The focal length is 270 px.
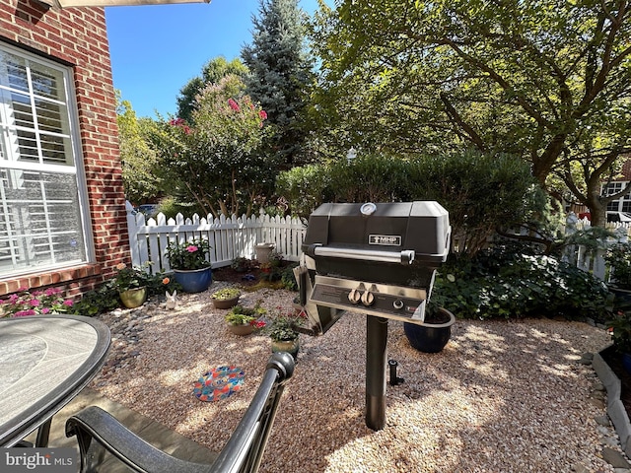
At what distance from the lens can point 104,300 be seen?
342cm

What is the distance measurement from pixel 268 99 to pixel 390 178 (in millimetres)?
5206

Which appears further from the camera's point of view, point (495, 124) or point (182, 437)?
point (495, 124)

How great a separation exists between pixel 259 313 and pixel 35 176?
9.54ft

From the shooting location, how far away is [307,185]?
4824mm

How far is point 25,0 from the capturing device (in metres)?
2.73

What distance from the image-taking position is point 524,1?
13.0ft

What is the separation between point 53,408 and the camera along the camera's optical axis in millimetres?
830

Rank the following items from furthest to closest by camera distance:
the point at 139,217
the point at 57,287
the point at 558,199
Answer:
the point at 558,199 > the point at 139,217 > the point at 57,287

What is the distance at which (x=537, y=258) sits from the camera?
4.02m

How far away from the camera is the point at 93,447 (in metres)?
0.96

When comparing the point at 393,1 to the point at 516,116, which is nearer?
the point at 393,1

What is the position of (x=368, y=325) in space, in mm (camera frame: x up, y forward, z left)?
(-511, 1560, -302)

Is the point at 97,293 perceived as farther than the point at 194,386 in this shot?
Yes

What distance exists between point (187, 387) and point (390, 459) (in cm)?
154

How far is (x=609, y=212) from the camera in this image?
12148 mm

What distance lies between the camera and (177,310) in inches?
141

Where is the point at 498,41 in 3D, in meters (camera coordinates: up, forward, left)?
(3.17, 4.43, -2.97)

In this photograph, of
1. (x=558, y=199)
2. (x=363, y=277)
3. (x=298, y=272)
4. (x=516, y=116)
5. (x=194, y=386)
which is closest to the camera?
(x=363, y=277)

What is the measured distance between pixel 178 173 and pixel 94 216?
2665 mm

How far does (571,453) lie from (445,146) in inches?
258

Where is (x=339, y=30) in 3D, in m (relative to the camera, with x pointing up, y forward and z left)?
(4.20, 5.54, -0.49)

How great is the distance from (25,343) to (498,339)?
367cm
